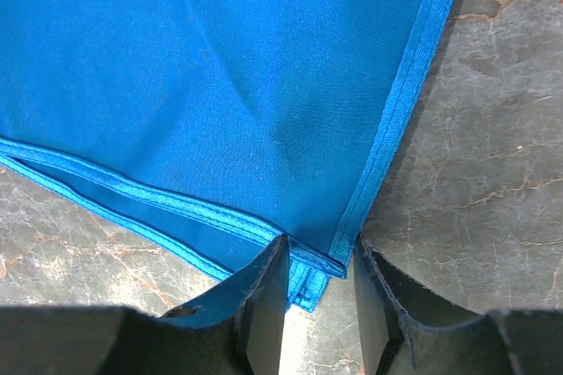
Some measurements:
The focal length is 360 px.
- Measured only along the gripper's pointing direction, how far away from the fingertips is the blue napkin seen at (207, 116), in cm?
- 4.4 cm
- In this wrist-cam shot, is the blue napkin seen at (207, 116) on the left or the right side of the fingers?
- left
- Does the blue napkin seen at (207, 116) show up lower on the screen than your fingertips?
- no
